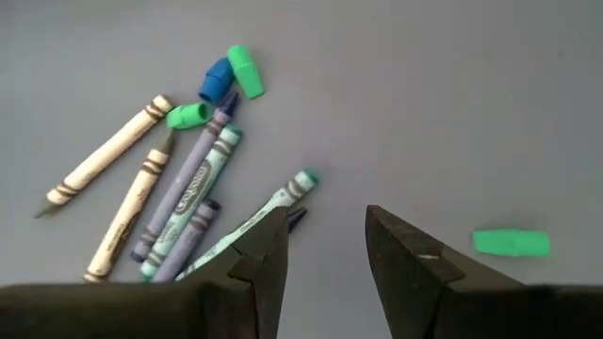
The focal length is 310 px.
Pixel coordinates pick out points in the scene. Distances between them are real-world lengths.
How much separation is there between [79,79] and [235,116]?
0.09m

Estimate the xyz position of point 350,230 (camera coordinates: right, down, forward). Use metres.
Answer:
(0.022, 0.027, 0.135)

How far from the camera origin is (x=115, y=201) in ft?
0.50

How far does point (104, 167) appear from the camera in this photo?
153mm

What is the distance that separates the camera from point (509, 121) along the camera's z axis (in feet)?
0.42

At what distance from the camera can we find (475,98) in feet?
0.43

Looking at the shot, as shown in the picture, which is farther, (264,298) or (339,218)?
(339,218)

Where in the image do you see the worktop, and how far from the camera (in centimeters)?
[425,104], 13.5 centimeters

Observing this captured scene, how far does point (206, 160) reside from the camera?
14.1 centimetres

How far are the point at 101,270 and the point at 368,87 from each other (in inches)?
5.98

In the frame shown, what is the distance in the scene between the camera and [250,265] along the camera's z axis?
0.06 m

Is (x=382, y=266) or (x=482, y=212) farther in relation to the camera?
(x=482, y=212)

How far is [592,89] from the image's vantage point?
0.411ft

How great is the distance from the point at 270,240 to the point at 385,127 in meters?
0.08

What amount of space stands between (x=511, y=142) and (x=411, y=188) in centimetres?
4.5

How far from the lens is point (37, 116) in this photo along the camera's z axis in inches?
6.53

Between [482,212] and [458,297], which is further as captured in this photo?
[482,212]

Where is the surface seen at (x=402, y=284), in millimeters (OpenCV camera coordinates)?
(26, 30, 77)
